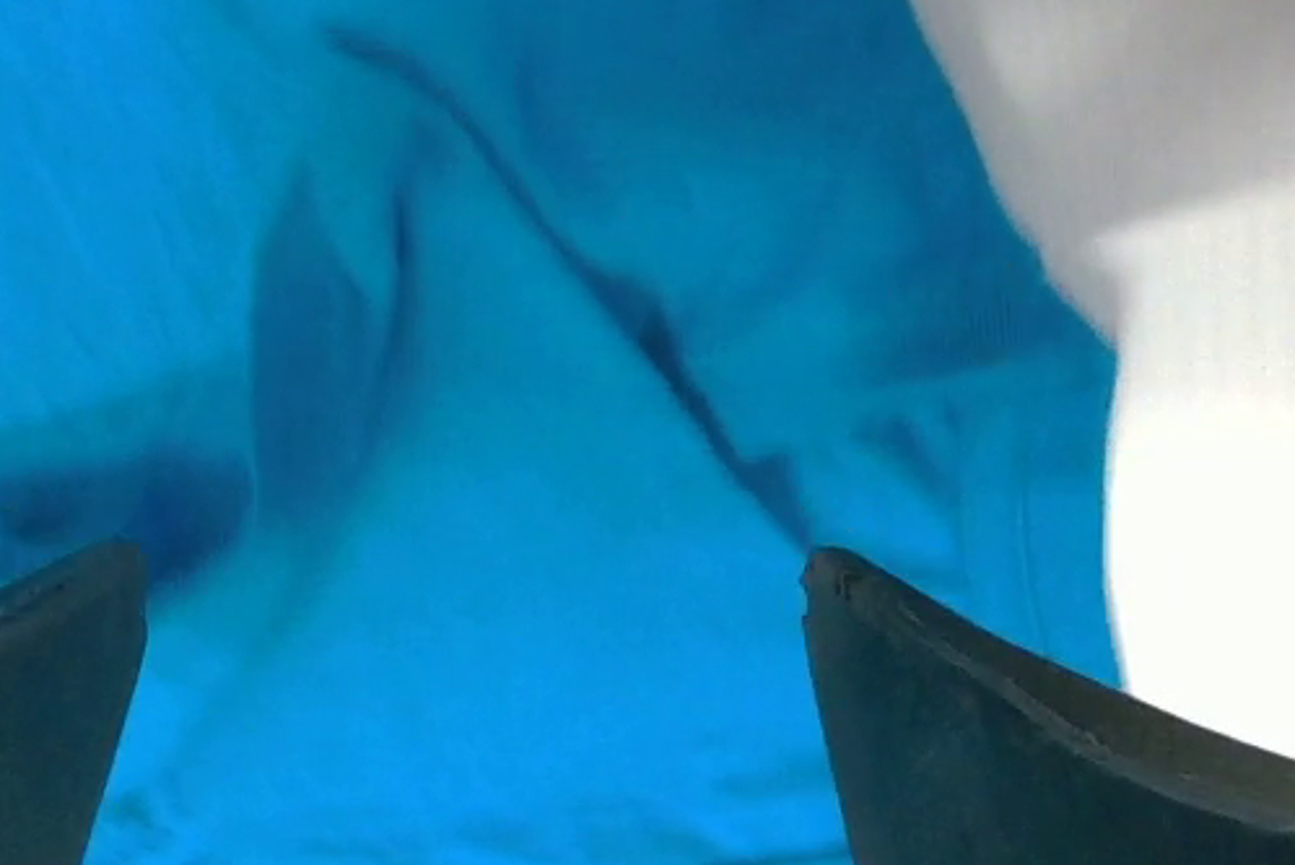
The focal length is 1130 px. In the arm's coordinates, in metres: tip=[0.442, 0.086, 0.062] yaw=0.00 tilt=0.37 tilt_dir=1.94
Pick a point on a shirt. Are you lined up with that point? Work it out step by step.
Shirt: at (432, 196)
Where the gripper would land: (498, 470)
Gap right in the picture: about -0.009 m
Gap up in the picture: about 0.041 m
Picture right, in the arm's axes = (cos(yaw), sin(yaw)) = (cos(0.00), sin(0.00)) = (1.000, 0.000)
Picture up, in the arm's axes = (-sin(yaw), cos(yaw)) = (0.000, 1.000)
Move = gap right * picture right + gap up * picture up = -0.009 * (1.000, 0.000) + 0.041 * (0.000, 1.000) = (-0.009, 0.041) m
Target = tip + move = (0.442, 0.086) + (-0.009, 0.041) = (0.433, 0.127) m
Length of the move = sqrt((-0.009)^2 + 0.041^2) = 0.042 m
Lined up (within 0.02 m)? 0.042 >= 0.02, so no
